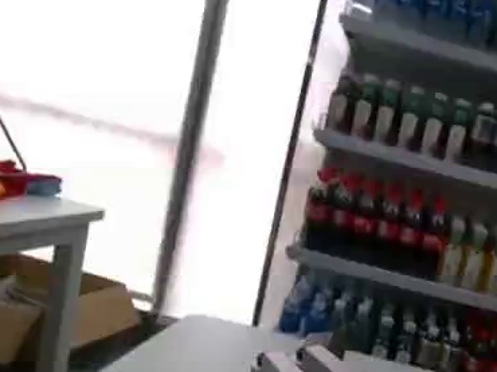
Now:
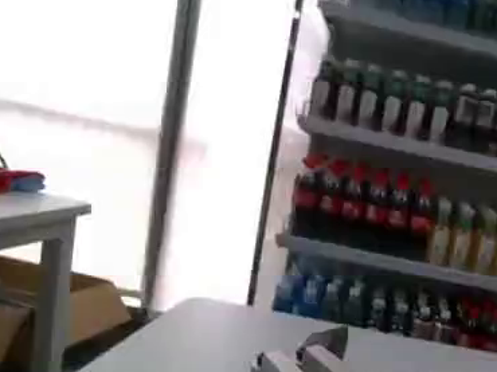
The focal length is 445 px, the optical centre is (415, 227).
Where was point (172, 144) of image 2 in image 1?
[191, 147]
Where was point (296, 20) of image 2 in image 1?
[316, 34]
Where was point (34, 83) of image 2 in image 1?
[62, 88]
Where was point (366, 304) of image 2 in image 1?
[374, 322]
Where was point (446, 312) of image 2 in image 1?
[455, 333]
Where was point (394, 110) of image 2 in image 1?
[410, 127]
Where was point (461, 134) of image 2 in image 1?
[477, 154]
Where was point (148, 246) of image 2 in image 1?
[161, 251]
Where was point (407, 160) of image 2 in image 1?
[422, 177]
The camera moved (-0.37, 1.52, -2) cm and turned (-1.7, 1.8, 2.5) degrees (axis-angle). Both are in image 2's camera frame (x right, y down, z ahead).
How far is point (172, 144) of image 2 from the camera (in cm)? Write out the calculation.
In image 1: (191, 147)
Lens distortion: small
Corrected for the turn = (191, 147) rotated by (1.7, -1.8, -2.5) degrees = (168, 142)
Disparity in x = 168 - 172 = -4 px, too small to triangulate
Depth by eye: about 190.7 cm
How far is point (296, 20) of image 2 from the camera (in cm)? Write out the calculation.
In image 1: (316, 34)
Lens distortion: small
Corrected for the turn = (316, 34) rotated by (1.7, -1.8, -2.5) degrees = (291, 21)
Disparity in x = 291 - 296 = -5 px, too small to triangulate
Depth by eye: about 117.7 cm
